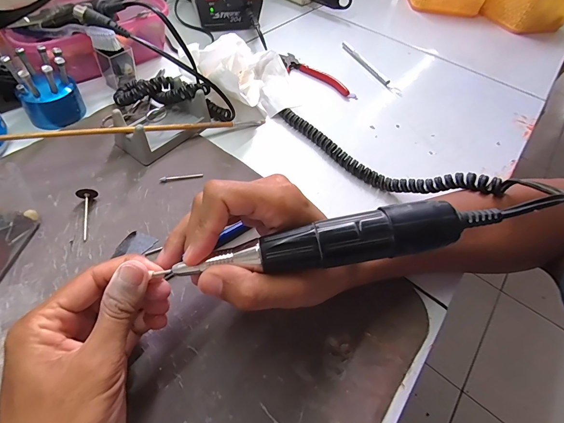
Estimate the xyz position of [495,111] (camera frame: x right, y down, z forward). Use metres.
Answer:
(0.293, -0.140, 0.473)

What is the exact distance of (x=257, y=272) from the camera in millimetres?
183

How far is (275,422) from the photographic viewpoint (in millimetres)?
216

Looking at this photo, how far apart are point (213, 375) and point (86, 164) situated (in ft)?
0.774

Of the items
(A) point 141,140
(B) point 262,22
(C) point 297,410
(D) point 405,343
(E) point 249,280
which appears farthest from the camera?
(B) point 262,22

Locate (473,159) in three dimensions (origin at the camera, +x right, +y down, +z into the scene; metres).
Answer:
(0.222, -0.062, 0.401)

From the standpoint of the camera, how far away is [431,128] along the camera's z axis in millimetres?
419

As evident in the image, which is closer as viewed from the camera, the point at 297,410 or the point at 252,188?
the point at 252,188

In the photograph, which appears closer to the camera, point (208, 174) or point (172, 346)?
point (172, 346)

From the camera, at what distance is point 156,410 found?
209mm

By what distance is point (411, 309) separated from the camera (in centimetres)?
27.7

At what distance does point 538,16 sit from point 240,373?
0.767 meters

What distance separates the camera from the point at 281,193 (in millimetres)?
188

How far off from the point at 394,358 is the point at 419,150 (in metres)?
0.245

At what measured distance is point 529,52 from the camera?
2.066 ft

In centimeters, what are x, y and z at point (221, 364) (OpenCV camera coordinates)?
(-4.3, 10.5, 23.0)

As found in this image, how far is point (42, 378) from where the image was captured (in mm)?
152

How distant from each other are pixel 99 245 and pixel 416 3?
707mm

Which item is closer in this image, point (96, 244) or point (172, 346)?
point (172, 346)

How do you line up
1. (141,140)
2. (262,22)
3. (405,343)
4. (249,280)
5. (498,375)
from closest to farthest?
(249,280) → (405,343) → (141,140) → (262,22) → (498,375)

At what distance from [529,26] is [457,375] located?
1.017 m

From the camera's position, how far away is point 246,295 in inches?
6.76

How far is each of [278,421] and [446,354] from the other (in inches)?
45.25
